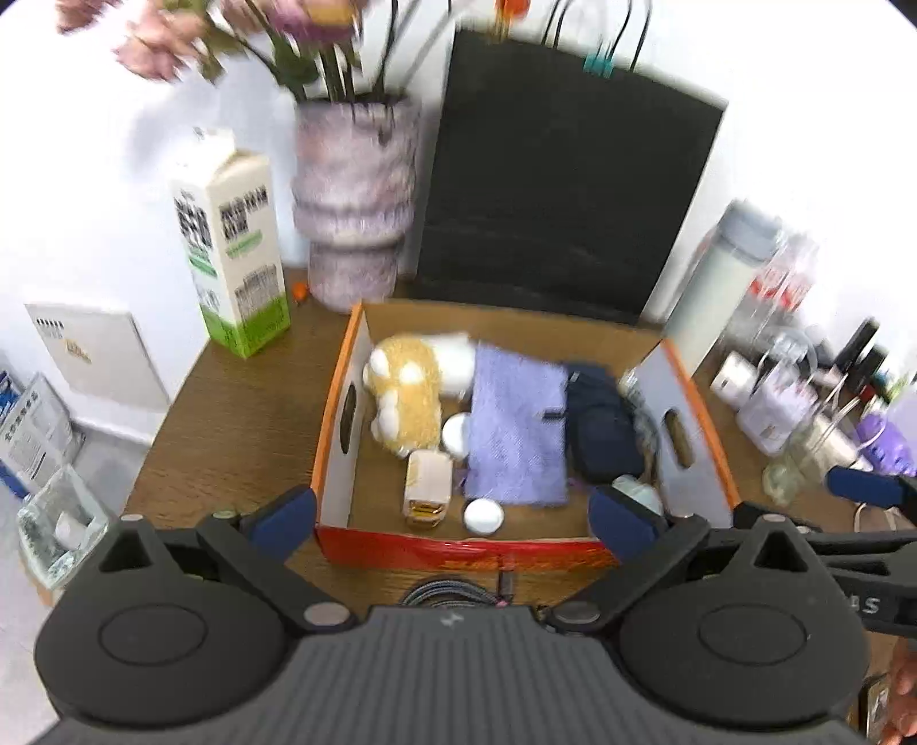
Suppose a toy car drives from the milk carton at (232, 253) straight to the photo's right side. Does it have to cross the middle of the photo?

Yes.

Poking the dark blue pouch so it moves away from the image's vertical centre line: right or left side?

Left.

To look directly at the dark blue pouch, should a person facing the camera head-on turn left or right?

Left.

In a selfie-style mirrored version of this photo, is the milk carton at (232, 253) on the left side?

No.

